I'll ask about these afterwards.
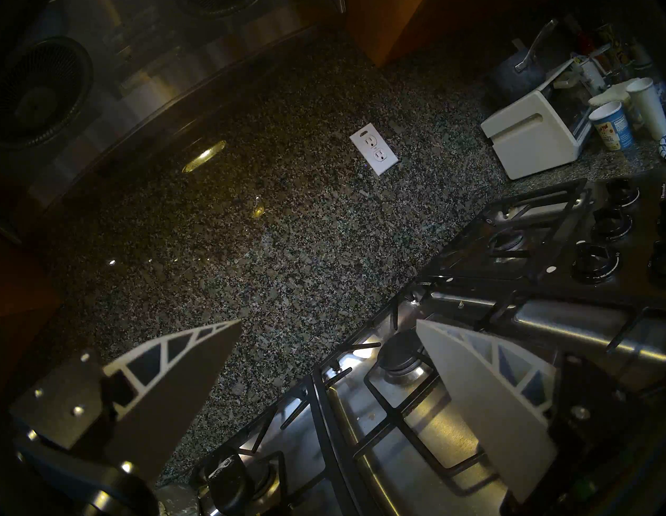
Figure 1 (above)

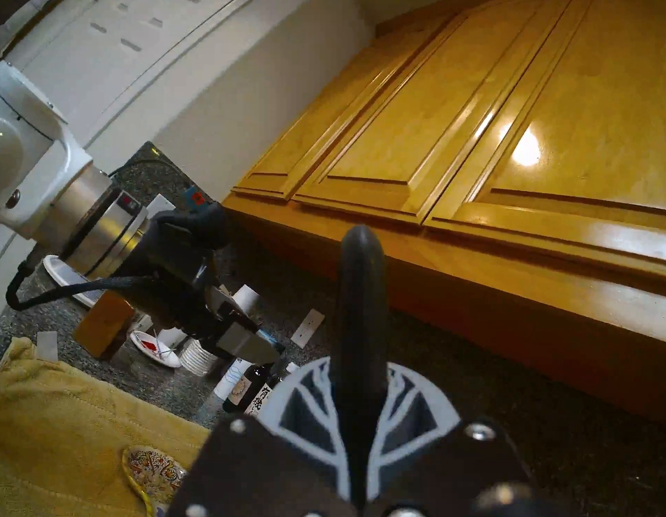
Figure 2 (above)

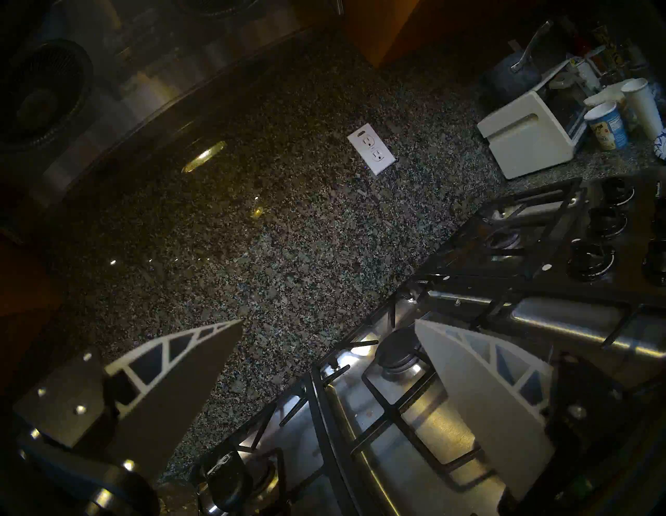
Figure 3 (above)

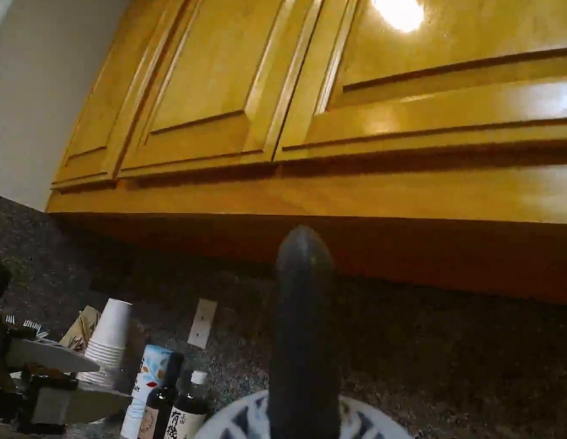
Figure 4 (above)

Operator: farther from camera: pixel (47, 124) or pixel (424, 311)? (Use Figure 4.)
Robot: pixel (47, 124)
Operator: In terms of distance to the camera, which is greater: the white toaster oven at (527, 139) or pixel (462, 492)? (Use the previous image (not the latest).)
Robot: white toaster oven at (527, 139)
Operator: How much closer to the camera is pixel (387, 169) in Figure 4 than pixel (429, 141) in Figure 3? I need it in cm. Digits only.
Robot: 21.7
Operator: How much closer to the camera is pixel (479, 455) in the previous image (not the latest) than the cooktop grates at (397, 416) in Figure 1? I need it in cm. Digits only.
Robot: 6.9
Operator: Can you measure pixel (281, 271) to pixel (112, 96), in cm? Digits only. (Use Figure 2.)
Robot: 84.3
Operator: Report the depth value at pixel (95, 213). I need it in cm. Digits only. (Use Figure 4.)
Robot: 88.2
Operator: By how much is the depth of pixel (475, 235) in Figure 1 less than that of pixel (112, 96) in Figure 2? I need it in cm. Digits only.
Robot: 56.0
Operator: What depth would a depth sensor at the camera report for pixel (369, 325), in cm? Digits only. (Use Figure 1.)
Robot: 49.8
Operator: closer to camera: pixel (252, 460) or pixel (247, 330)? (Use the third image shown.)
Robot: pixel (252, 460)
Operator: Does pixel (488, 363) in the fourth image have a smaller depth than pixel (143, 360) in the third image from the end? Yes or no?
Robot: Yes.
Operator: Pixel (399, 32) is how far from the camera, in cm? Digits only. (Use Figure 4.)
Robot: 43.5
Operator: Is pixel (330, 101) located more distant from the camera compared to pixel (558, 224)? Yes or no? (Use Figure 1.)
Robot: Yes.
